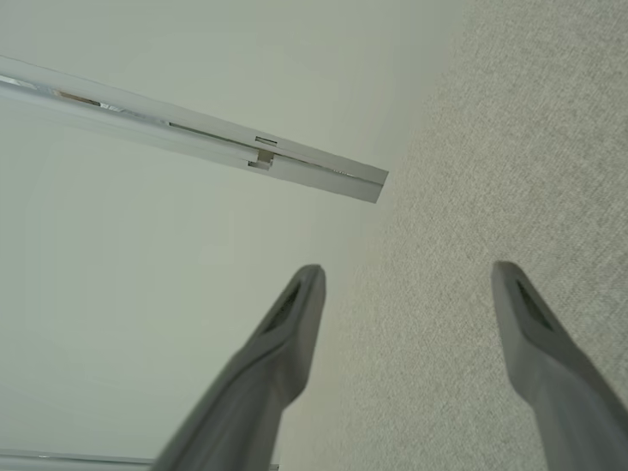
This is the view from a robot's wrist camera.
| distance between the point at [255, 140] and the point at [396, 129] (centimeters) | 24.1 |
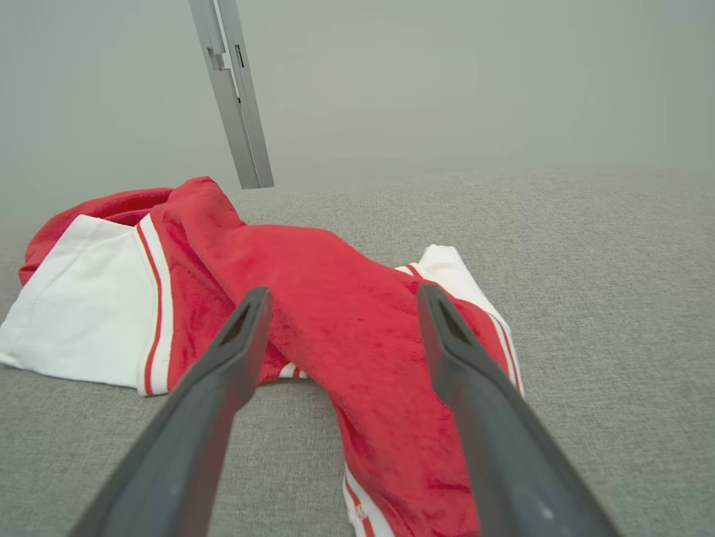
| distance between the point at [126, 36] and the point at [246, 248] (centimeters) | 64.3 |
